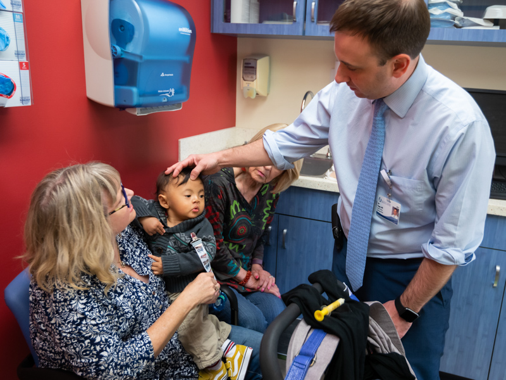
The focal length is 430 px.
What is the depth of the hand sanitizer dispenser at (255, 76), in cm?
282.0
